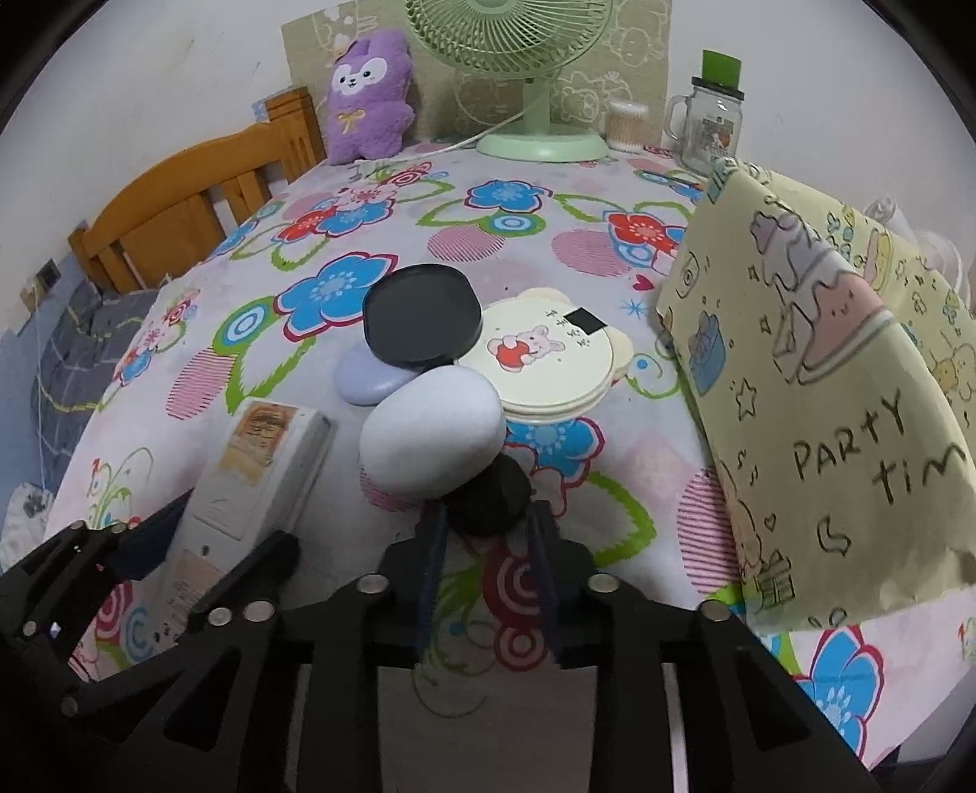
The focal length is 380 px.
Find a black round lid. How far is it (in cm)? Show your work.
Location: (421, 315)
Endpoints: (364, 329), (479, 304)
Apparent span = √((479 − 364)² + (329 − 304)²) = 118 px
True span ≈ 5.5 cm
Depth = focal length × true span / apparent span = 380 × 5.5 / 118 = 17.7 cm
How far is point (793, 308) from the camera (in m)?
0.07
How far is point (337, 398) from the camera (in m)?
0.17
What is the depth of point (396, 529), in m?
0.13
